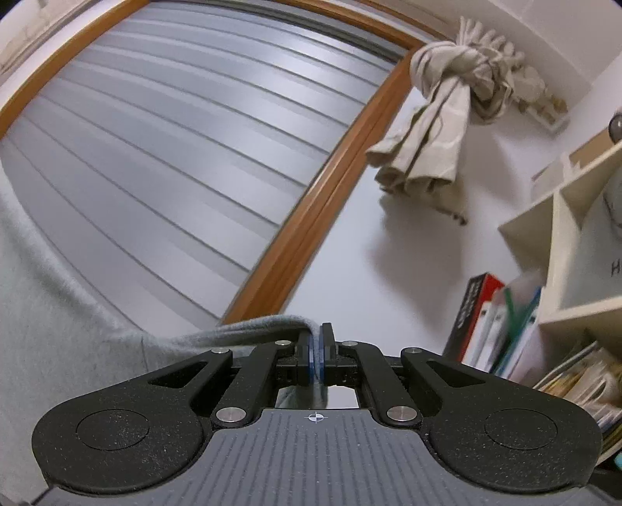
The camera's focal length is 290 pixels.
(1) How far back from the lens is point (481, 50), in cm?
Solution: Estimated at 50.2 centimeters.
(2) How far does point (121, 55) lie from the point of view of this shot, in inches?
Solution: Point (121, 55) sits about 31.6 inches away.
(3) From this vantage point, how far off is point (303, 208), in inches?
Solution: About 24.0 inches from the camera.
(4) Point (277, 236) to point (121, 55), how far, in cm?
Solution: That's roughly 115.7 centimeters.
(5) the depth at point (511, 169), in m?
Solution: Maybe 0.731 meters.
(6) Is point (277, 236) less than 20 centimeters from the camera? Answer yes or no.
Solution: no
